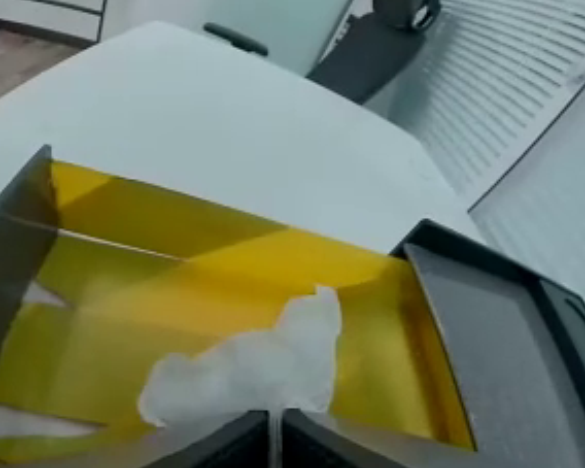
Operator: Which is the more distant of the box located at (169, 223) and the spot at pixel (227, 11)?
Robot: spot at pixel (227, 11)
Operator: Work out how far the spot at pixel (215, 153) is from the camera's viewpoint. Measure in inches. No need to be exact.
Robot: 11
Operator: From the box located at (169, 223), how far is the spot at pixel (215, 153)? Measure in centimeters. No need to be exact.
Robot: 13
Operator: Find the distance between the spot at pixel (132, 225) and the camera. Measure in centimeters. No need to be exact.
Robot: 17
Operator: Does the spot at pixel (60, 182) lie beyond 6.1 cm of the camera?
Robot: Yep
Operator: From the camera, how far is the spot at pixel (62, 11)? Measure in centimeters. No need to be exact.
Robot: 164
